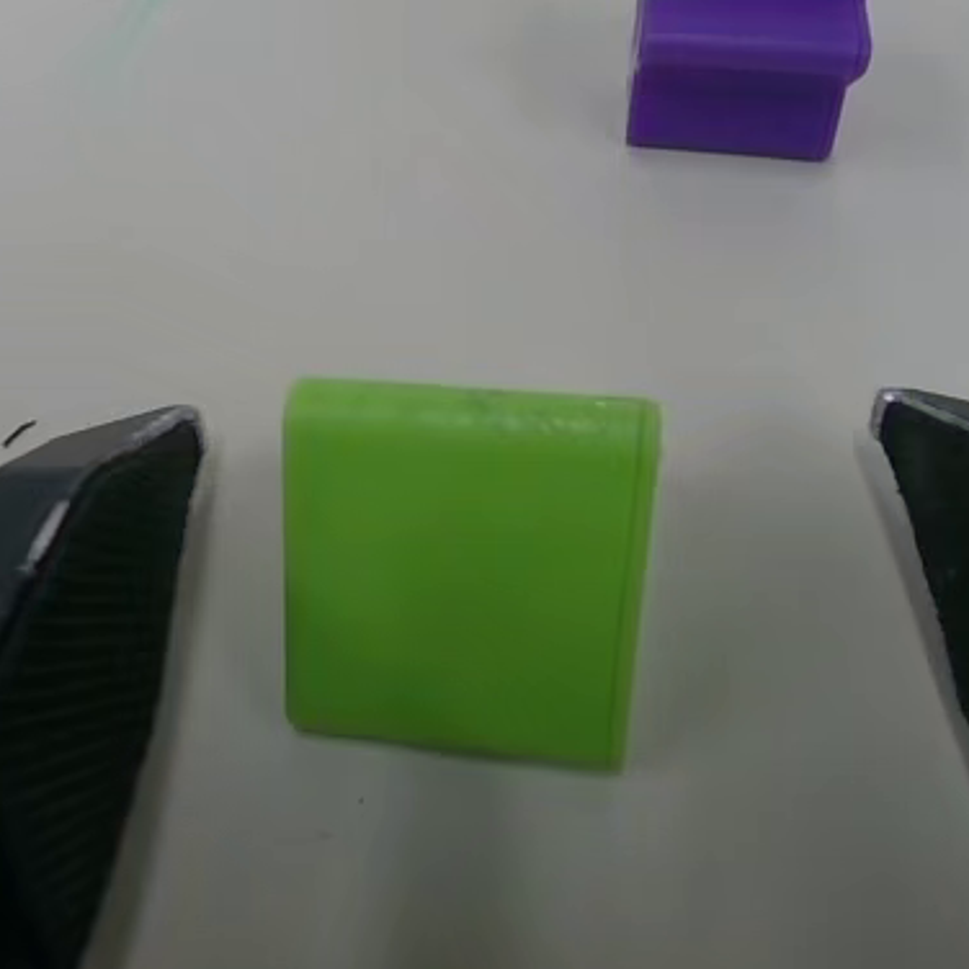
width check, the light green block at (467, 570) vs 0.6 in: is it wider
yes
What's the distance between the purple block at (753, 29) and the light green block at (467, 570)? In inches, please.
About 3.6 in, straight-line.
